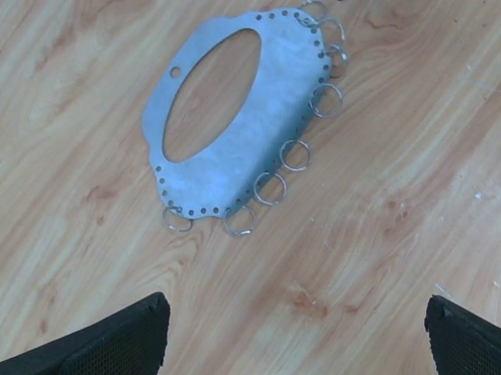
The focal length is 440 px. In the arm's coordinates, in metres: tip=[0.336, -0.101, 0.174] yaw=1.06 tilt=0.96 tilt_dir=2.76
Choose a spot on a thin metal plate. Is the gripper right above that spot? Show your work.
Thin metal plate: at (204, 183)
Spot straight below the gripper: (337, 289)
Offset right in the image: about -0.098 m
Offset up in the image: about 0.075 m
Image right, in the arm's axes = (cos(yaw), sin(yaw)) = (cos(1.06), sin(1.06)) = (0.489, 0.872)
Image up, in the arm's axes = (-sin(yaw), cos(yaw)) = (-0.872, 0.489)
Move = offset right * image right + offset up * image up = -0.098 * (0.489, 0.872) + 0.075 * (-0.872, 0.489) = (-0.113, -0.049) m
Goal = tip + move = (0.336, -0.101) + (-0.113, -0.049) = (0.223, -0.150) m
Distance to move = sqrt((-0.113)^2 + (-0.049)^2) = 0.123 m
Lined up (within 0.02 m)? 0.123 >= 0.02, so no
